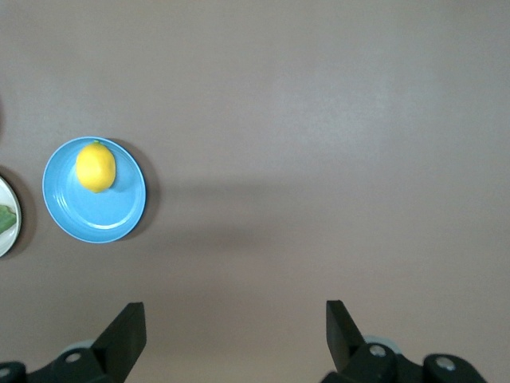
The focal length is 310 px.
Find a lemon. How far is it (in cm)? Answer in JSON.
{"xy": [94, 159], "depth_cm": 52.0}
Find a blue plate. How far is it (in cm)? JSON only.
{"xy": [101, 217], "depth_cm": 58.8}
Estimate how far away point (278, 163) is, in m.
0.554
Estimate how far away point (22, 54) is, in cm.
56.9
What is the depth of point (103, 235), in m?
0.582
